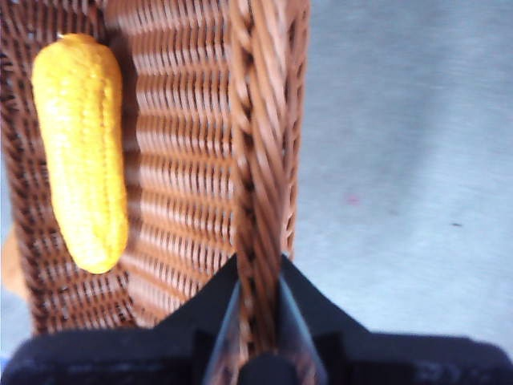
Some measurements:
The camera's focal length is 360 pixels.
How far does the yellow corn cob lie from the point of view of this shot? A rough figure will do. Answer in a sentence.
The yellow corn cob appears at a camera distance of 8 inches.

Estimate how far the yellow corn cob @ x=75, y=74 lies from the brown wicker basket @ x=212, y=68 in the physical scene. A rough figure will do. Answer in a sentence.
The distance from the brown wicker basket @ x=212, y=68 to the yellow corn cob @ x=75, y=74 is 3 inches.

